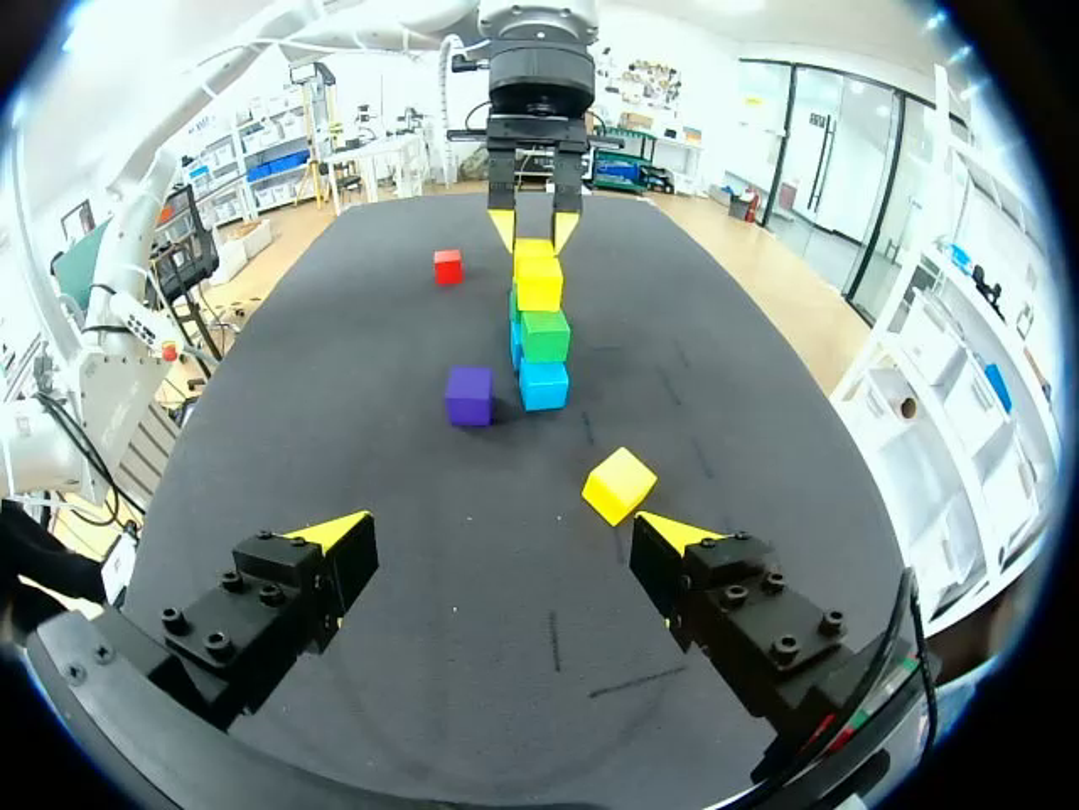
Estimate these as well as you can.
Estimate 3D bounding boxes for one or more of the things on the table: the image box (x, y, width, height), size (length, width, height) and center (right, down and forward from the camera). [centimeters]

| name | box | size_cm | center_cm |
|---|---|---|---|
| purple cube | [445, 366, 49, 61] | [3.0, 2.9, 3.0] | [-4.9, -0.4, 25.1] |
| blue cube | [519, 359, 51, 53] | [3.3, 2.4, 3.1] | [0.2, -1.2, 26.3] |

